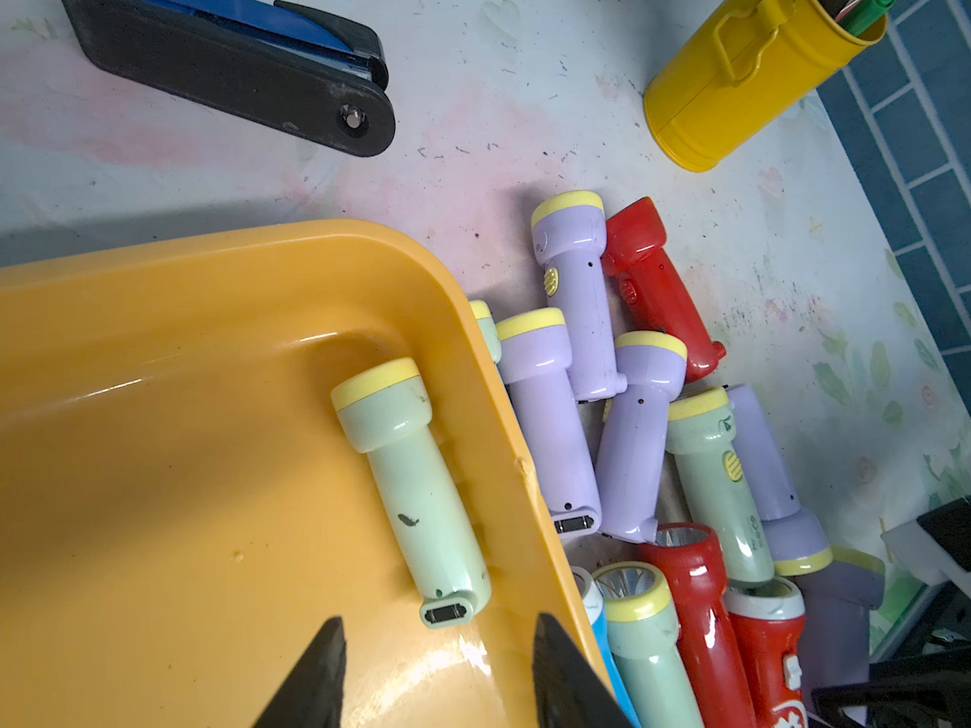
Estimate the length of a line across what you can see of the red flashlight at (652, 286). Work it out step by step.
Physical size ≈ 11.8 cm
Opposite edges: (616, 213), (698, 379)
Size in pixels = √((698 − 616)² + (379 − 213)²) = 185 px
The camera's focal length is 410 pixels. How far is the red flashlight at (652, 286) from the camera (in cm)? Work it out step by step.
Distance = focal length × physical size / size in pixels = 410 × 11.8 / 185 = 26.2 cm
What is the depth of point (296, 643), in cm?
19.6
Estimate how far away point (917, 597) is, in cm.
36.2
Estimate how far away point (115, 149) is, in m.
0.210
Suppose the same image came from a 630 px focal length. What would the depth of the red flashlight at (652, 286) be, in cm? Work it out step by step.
Distance = focal length × physical size / size in pixels = 630 × 11.8 / 185 = 40.2 cm
